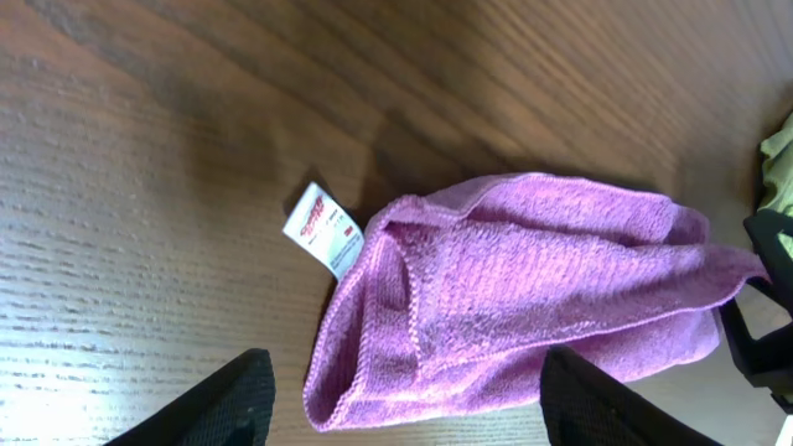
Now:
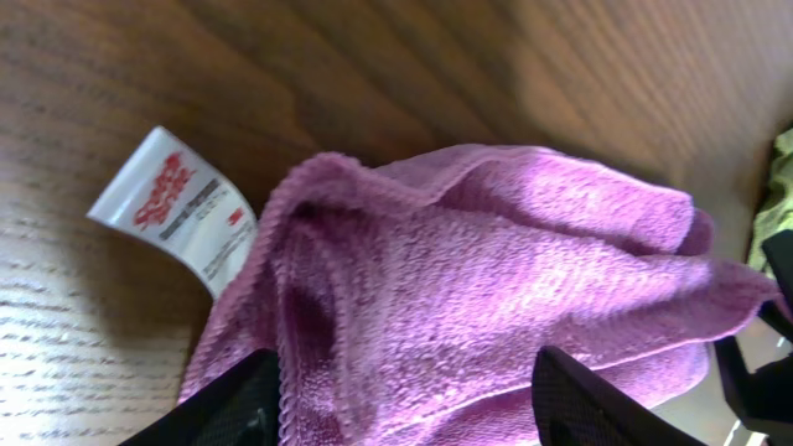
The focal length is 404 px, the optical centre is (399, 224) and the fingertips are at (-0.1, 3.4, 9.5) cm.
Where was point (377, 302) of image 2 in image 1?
[433, 282]
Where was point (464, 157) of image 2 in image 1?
[482, 187]
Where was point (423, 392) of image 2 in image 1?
[465, 342]
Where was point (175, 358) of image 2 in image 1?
[314, 317]
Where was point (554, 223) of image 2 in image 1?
[556, 225]
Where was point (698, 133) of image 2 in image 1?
[677, 148]
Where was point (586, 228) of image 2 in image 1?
[584, 228]
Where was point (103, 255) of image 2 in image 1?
[277, 253]
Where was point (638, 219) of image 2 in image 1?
[629, 219]
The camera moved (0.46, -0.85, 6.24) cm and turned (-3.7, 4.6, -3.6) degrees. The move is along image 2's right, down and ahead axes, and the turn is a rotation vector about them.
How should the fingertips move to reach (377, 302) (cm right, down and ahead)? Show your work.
Match in image 1: (433, 282)
Lens distortion: small
With the camera's turn undone = (433, 282) rotated by (3.7, -4.6, 3.6) degrees = (398, 256)
Shift in y = 256 - 302 = -46 px
Pixels from centre = 256 - 224 = 32 px
Depth = (focal length * move down - pixels from centre * move ahead) / shift = (404 * (-0.85) - 32 * 6.24) / (-46) = (-343.4 - 199.68) / (-46) = -543.08 / (-46) = 11.8 cm
Right of the camera = (x - centre x) * depth / focal length = (377 - 399) * 11.8 / 404 = -0.6 cm
Down from the camera = (y - centre y) * depth / focal length = (302 - 224) * 11.8 / 404 = 2.3 cm
Offset = (right, down, depth) - fingertips = (-0.6, 2.3, 11.8) - (-0.1, 3.4, 9.5) = (-0.5, -1.1, 2.3) cm
If I closed now, would that point be between the fingertips? no
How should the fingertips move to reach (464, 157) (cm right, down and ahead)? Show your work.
Match in image 1: (482, 187)
Lens distortion: small
With the camera's turn undone = (482, 187) rotated by (3.7, -4.6, 3.6) degrees = (452, 165)
Shift in x = 452 - 464 = -12 px
Pixels from centre = 452 - 399 = 53 px
Depth = (focal length * move right - pixels from centre * move ahead) / shift = (404 * 0.46 - 53 * 6.24) / (-12) = (185.84 - 330.72) / (-12) = -144.88 / (-12) = 12.1 cm
Right of the camera = (x - centre x) * depth / focal length = (464 - 399) * 12.1 / 404 = 1.9 cm
Down from the camera = (y - centre y) * depth / focal length = (157 - 224) * 12.1 / 404 = -2.0 cm
Offset = (right, down, depth) - fingertips = (1.9, -2.0, 12.1) - (-0.1, 3.4, 9.5) = (2.0, -5.4, 2.6) cm
If I closed now, would that point be between the fingertips? no
